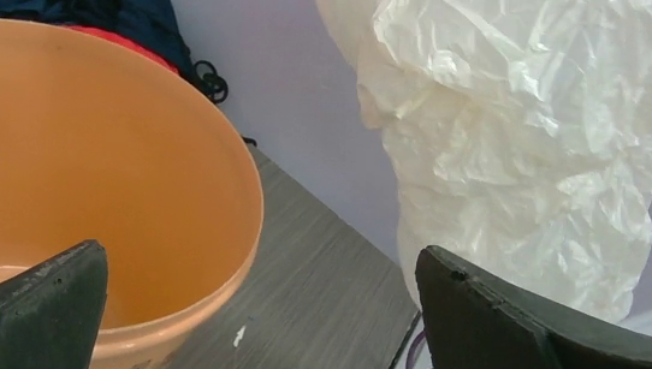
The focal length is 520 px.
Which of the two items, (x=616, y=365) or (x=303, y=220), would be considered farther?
(x=303, y=220)

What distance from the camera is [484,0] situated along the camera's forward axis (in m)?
0.238

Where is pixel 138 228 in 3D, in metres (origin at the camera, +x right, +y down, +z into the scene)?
(-0.157, 0.037, 0.422)

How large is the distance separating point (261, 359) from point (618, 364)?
50.0 centimetres

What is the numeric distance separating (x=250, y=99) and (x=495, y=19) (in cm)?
60.0

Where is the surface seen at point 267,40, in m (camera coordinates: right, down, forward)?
(-0.087, -0.210, 0.756)

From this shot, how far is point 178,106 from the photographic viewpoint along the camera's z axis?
36.9 centimetres

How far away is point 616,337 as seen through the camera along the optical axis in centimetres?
8.5

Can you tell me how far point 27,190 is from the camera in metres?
0.407

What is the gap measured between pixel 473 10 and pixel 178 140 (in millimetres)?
227

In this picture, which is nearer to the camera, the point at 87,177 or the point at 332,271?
the point at 87,177

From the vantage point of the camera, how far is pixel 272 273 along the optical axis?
62.3cm

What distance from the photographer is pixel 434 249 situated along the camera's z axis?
14.1cm

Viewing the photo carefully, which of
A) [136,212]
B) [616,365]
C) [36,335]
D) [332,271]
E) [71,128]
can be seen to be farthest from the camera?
[332,271]

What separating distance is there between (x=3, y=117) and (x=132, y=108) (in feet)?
0.307

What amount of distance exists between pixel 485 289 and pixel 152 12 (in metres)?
0.701

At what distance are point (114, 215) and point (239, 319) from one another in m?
0.193

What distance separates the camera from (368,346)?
24.51 inches

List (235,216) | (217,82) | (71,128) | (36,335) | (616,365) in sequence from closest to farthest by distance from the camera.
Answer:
1. (616,365)
2. (36,335)
3. (235,216)
4. (71,128)
5. (217,82)

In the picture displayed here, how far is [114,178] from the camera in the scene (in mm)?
407

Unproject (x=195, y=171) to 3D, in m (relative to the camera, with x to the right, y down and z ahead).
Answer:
(-0.096, -0.010, 0.374)

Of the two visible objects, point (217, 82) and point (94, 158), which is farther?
point (217, 82)

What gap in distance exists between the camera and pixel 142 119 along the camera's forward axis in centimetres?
37.8
